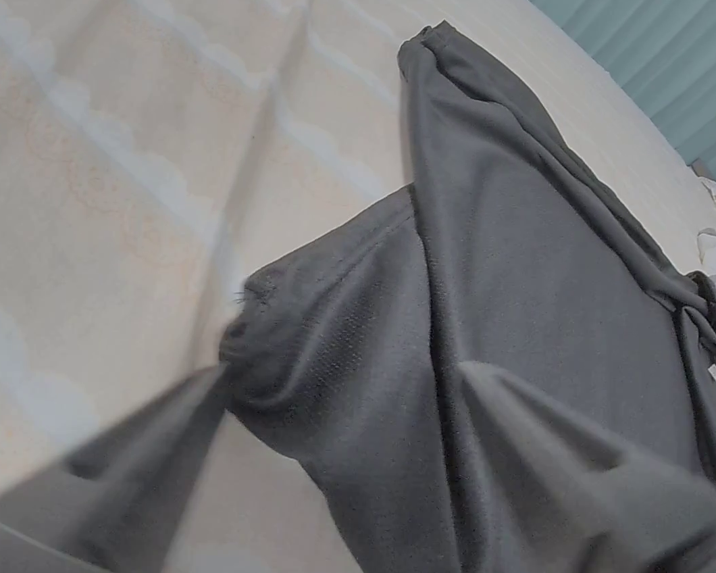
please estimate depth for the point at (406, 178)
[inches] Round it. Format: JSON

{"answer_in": 7}

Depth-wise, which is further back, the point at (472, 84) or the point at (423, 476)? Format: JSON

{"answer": "point at (472, 84)"}

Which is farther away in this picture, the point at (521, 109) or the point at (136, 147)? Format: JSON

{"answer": "point at (521, 109)"}

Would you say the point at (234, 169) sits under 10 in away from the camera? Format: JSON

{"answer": true}

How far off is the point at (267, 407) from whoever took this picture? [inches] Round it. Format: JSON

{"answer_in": 4}

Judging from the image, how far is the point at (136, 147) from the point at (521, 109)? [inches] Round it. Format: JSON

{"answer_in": 10}

